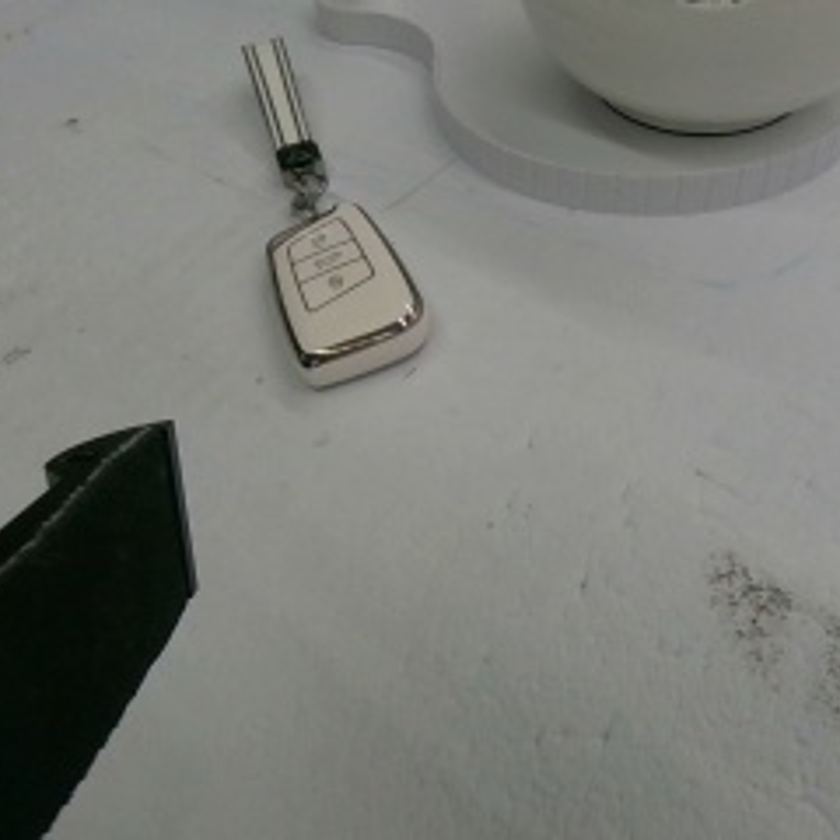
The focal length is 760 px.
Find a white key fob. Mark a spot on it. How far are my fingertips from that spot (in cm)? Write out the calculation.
Where the fingertips would meet: at (524, 463), depth ≈ 11.2 cm
White key fob: at (344, 288), depth ≈ 22.0 cm
Forward = object depth − fingertip depth = 22.0 − 11.2 = 10.8 cm
Right of the fingertips ≈ -4.3 cm
Down from the fingertips ≈ -4.4 cm
Total distance = √(forward² + right² + down²) = √(10.8² + (-4.3)² + (-4.4)²) = 12.4 cm
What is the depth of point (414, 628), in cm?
17.0
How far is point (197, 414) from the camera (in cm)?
21.5
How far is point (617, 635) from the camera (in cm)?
16.5
